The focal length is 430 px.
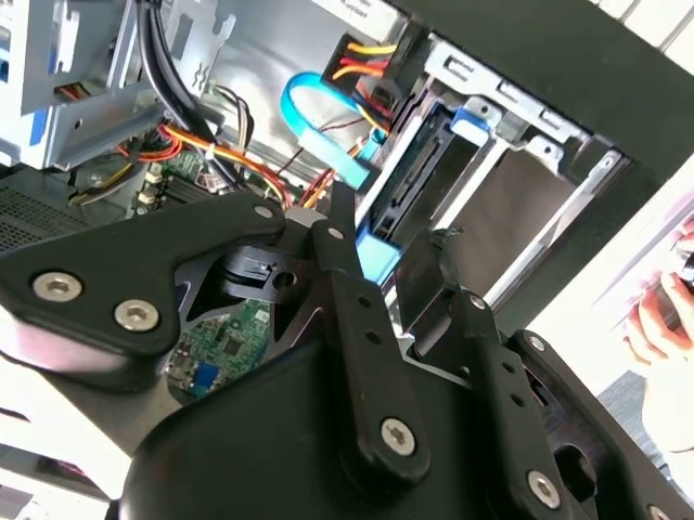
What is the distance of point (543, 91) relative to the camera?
0.17 meters

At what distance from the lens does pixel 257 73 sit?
13.06 inches

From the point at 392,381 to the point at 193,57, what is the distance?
270mm

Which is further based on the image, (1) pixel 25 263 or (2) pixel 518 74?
(2) pixel 518 74

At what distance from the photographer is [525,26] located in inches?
6.20

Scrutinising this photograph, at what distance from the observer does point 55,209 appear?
1.123ft

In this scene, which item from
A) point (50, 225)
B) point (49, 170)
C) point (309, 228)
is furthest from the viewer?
point (49, 170)

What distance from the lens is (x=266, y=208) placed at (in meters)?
0.11

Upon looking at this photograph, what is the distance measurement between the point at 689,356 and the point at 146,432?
48.7 centimetres

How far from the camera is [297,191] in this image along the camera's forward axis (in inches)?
14.50

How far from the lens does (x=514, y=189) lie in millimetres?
292

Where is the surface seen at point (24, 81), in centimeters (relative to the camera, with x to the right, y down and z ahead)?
(-12.0, -6.6, 15.9)

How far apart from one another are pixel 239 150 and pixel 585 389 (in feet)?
0.83

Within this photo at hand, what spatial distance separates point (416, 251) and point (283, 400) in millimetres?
93

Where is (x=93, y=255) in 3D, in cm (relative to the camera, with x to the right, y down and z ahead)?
(-4.3, 0.0, 7.3)

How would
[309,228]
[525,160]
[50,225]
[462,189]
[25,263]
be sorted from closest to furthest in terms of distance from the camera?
[25,263]
[309,228]
[462,189]
[525,160]
[50,225]

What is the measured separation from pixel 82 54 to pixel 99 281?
0.28 m

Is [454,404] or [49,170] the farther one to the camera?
[49,170]

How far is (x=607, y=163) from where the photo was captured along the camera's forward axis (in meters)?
0.19

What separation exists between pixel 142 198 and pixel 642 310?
1.530 feet

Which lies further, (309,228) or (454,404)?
(309,228)

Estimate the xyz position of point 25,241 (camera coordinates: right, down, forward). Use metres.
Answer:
(-0.230, -0.012, 0.304)

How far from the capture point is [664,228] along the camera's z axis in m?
0.38
